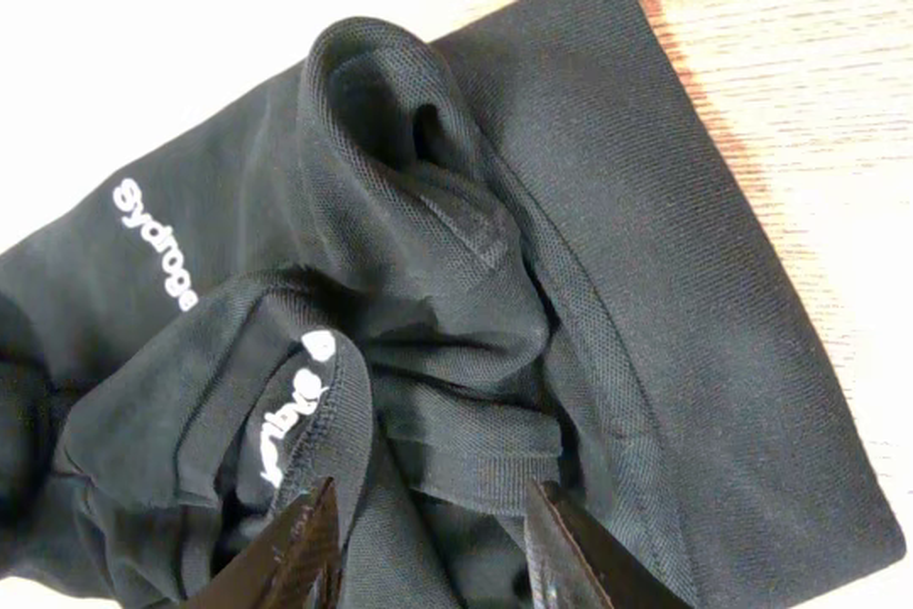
[INFO] the black garment at pixel <459, 200> separation from fingertips (millimeters): 68
